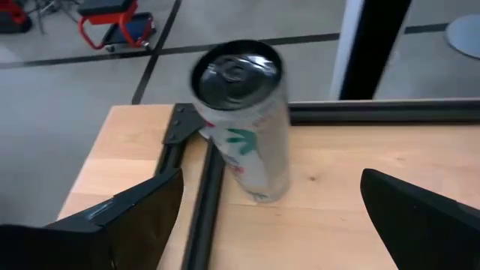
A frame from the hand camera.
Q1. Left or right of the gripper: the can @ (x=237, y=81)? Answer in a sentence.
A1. From the hand's current position, the can @ (x=237, y=81) is to the left.

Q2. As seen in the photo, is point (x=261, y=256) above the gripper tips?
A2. No.

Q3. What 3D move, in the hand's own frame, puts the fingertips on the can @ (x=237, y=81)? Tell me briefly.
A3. Go 0.013 m left, 0.037 m up and 0.050 m forward.

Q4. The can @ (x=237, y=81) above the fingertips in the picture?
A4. Yes.

